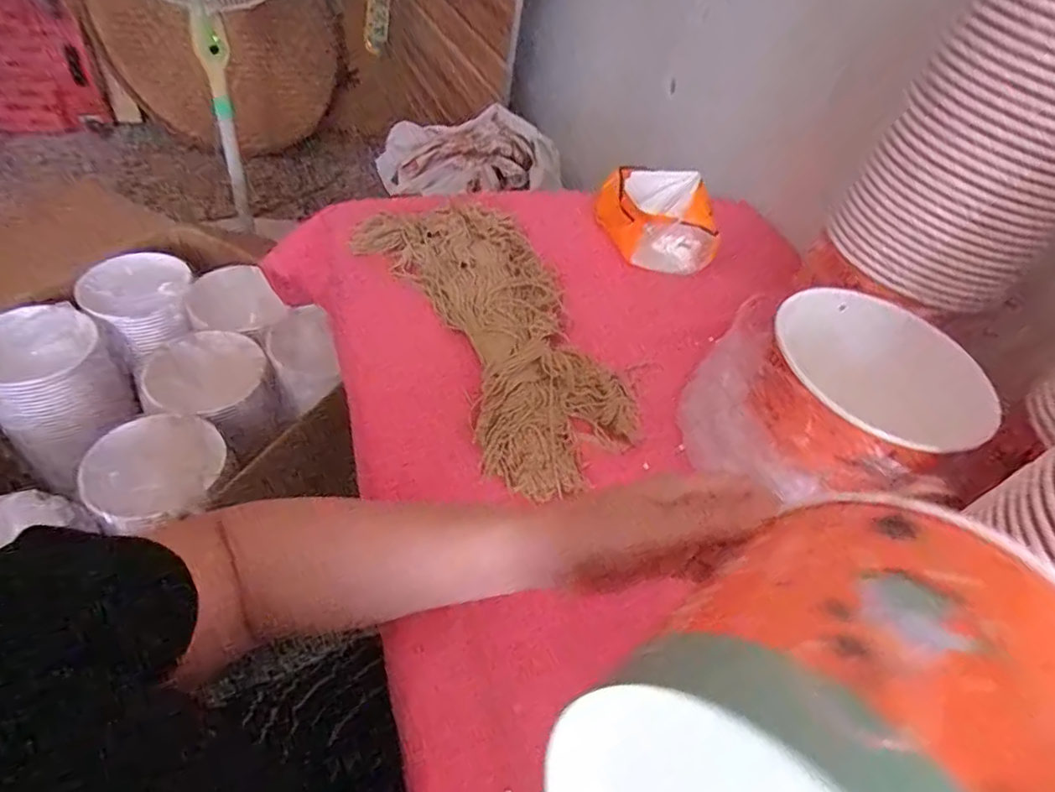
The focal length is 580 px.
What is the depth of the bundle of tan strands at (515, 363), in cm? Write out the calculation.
Opposite edges: (419, 210), (584, 487)
Physical size: about 31.0 cm
Apparent size = sqrt((584 - 419)^2 + (487 - 210)^2) = 322 px
Depth = focal length * physical size / apparent size = 580 * 31.0 / 322 = 55.8 cm
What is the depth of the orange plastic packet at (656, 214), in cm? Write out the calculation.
Opposite edges: (597, 221), (715, 221)
Physical size: about 14.3 cm
Apparent size = 715 - 597 = 118 px
Depth = focal length * physical size / apparent size = 580 * 14.3 / 118 = 70.3 cm
